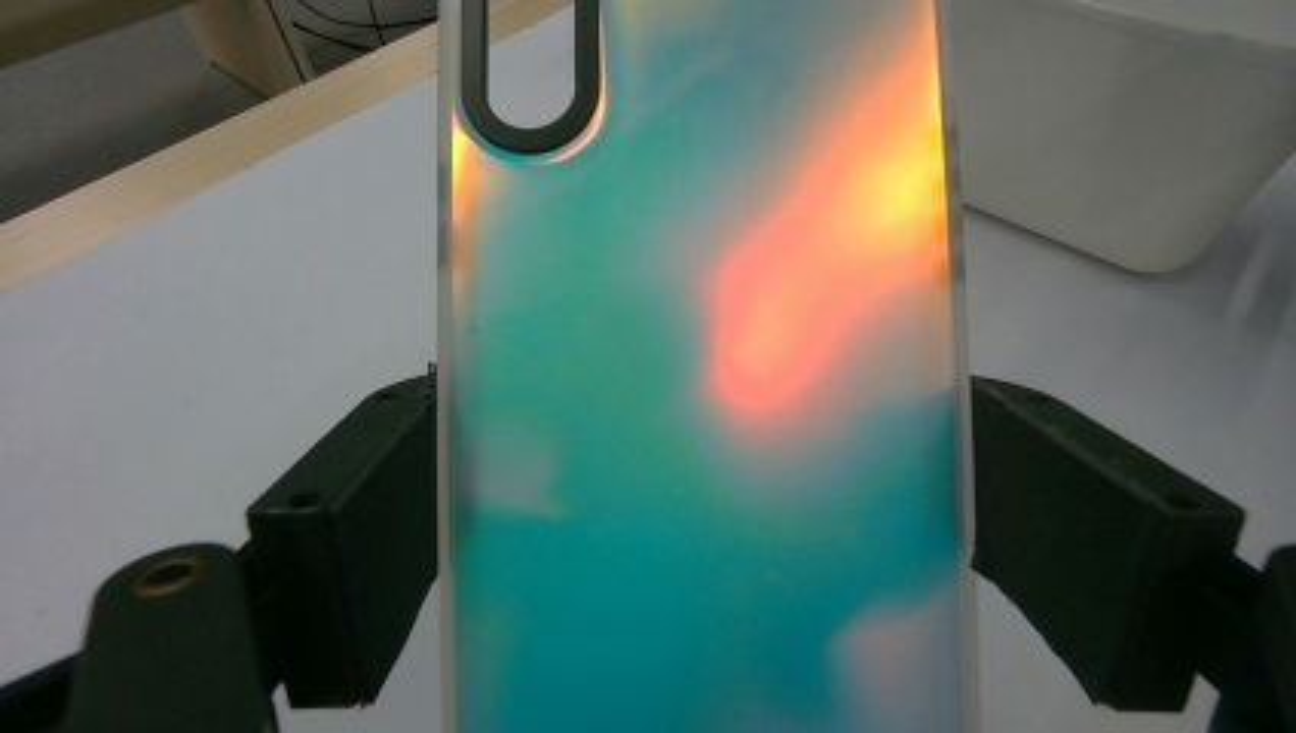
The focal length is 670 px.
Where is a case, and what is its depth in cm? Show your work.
Location: (704, 380)
Edges: (441, 366), (964, 366)
Size in the image = 964 - 441 = 523 px
Physical size: about 6.5 cm
Distance from the camera = focal length * physical size / size in the image = 670 * 6.5 / 523 = 8.3 cm
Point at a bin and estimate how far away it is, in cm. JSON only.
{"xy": [1117, 138], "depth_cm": 23.5}
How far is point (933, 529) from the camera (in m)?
0.085
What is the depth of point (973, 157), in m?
0.275
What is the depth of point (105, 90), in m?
1.745
